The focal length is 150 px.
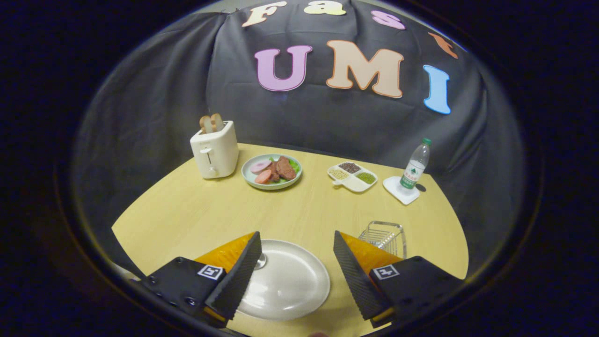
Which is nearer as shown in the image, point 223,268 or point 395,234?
point 223,268

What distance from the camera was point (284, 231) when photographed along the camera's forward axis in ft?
1.086

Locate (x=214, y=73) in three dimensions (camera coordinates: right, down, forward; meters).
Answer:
(-0.511, -0.673, 0.584)

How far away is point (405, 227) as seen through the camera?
0.326 metres

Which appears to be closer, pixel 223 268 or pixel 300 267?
pixel 223 268

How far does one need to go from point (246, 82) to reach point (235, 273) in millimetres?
839

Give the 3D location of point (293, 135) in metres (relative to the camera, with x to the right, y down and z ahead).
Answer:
(-0.041, -0.218, 0.735)

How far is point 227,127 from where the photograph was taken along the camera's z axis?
49.2 cm

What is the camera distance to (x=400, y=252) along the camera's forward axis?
26.0 cm

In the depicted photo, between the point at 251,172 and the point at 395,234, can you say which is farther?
the point at 251,172

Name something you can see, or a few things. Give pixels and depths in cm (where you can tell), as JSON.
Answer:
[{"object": "white plate", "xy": [290, 285], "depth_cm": 20.4}, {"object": "spoon bowl", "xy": [260, 260]}]

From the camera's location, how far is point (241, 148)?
735mm

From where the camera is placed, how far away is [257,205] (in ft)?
1.314

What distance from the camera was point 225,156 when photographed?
1.523 feet

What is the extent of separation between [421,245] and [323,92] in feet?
2.355

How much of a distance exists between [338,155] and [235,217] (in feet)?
1.856

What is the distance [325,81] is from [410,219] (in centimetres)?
66.4

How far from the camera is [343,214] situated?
383 mm
